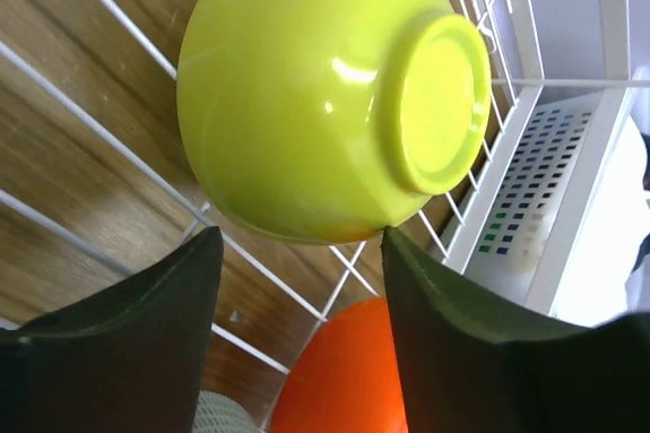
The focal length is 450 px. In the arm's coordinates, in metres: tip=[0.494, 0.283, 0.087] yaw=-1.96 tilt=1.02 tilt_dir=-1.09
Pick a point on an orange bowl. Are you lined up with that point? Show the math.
Orange bowl: at (341, 399)
Spot straight below the gripper: (300, 237)
Offset right in the image ≈ 0.016 m
Offset up in the image ≈ -0.068 m
Image right, in the arm's axes = (cos(yaw), sin(yaw)) = (cos(-1.96), sin(-1.96)) = (-0.379, -0.925)
Image up, in the arm's axes = (-sin(yaw), cos(yaw)) = (0.925, -0.379)
Move = offset right × image right + offset up × image up = 0.016 × (-0.379, -0.925) + (-0.068) × (0.925, -0.379) = (-0.069, 0.011) m
Target = tip + move = (0.494, 0.283) + (-0.069, 0.011) = (0.425, 0.294) m
Length of the move = √((-0.069)² + 0.011²) = 0.070 m
Lined up (within 0.02 m)? 0.070 ≥ 0.02, so no
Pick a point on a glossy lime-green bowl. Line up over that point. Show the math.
Glossy lime-green bowl: at (334, 75)
Spot straight below the gripper: (300, 237)
Offset right in the image ≈ -0.015 m, ignoring height (the point only appears right of the landing spot because of the viewpoint)
Offset up in the image ≈ 0.051 m
Image right, in the arm's axes = (cos(yaw), sin(yaw)) = (cos(-1.96), sin(-1.96)) = (-0.379, -0.925)
Image up, in the arm's axes = (-sin(yaw), cos(yaw)) = (0.925, -0.379)
Move = offset right × image right + offset up × image up = -0.015 × (-0.379, -0.925) + 0.051 × (0.925, -0.379) = (0.053, -0.005) m
Target = tip + move = (0.494, 0.283) + (0.053, -0.005) = (0.547, 0.278) m
Length of the move = √(0.053² + (-0.005)²) = 0.053 m
Lined up before the move (within 0.02 m)? 0.053 ≥ 0.02, so no
